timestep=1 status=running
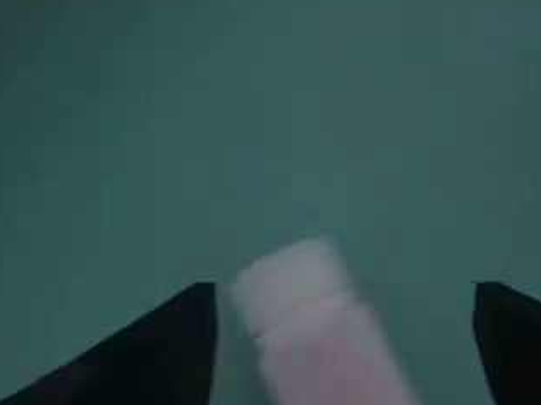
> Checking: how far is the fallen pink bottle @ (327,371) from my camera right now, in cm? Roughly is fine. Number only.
14
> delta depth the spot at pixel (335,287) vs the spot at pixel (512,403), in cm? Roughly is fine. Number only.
6
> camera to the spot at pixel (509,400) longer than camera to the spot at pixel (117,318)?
nope
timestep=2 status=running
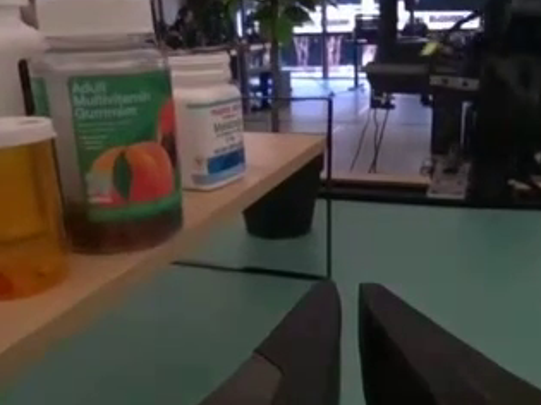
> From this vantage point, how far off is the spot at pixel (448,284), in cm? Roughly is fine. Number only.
53
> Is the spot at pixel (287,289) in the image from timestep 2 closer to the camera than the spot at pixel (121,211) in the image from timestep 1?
nope
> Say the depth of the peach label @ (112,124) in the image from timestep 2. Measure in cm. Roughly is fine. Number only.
25
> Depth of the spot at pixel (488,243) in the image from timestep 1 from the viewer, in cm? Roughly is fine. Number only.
18
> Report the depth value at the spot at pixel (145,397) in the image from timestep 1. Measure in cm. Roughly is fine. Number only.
7
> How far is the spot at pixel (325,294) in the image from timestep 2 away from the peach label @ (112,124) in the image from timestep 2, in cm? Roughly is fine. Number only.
18
